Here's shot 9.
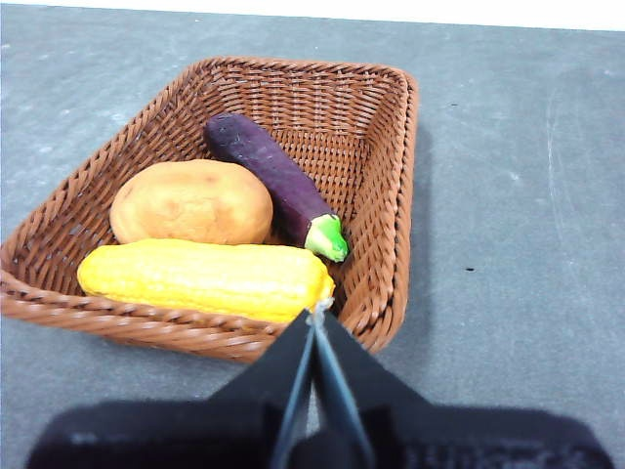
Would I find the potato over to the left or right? left
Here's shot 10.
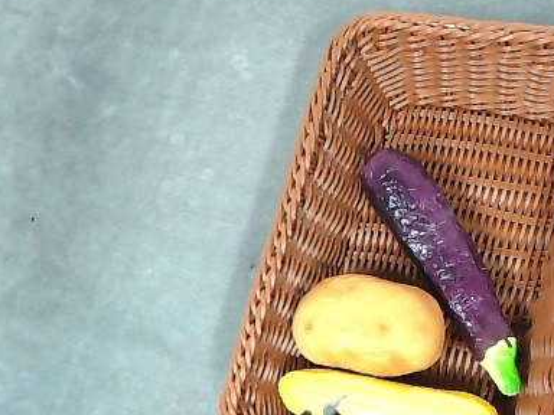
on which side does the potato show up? right
